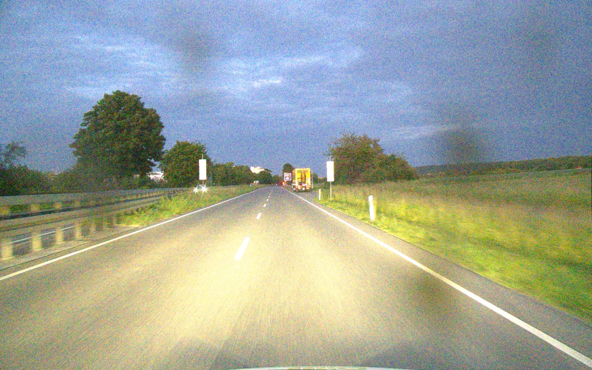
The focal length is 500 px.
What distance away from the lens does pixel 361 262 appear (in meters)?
9.87

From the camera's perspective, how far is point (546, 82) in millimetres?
5669

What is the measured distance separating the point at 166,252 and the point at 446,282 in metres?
6.31

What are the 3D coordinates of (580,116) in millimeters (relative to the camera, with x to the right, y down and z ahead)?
(3104, -694, 5536)

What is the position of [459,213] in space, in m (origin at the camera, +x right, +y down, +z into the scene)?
(5.14, 0.97, 16.09)

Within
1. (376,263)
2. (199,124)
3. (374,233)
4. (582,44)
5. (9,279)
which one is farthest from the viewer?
(199,124)

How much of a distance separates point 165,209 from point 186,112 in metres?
19.8

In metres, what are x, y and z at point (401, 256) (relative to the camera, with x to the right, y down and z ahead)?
(2.17, 1.52, 10.72)

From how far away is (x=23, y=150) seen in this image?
39453 mm

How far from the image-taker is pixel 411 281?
7.94 meters

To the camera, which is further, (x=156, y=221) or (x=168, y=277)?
(x=156, y=221)

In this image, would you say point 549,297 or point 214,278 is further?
point 214,278

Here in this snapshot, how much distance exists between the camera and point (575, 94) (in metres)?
5.51

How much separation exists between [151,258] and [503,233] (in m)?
8.75

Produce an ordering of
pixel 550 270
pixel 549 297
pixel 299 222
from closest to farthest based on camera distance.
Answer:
1. pixel 549 297
2. pixel 550 270
3. pixel 299 222

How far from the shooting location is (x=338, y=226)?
1817cm

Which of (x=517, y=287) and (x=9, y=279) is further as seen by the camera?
(x=9, y=279)

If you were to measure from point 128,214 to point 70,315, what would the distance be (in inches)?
604

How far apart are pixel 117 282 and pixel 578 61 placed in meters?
6.96

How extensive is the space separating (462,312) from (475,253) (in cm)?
504

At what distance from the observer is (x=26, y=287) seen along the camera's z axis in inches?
292

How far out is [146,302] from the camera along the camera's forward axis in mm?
6550

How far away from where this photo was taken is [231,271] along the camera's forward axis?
887 centimetres
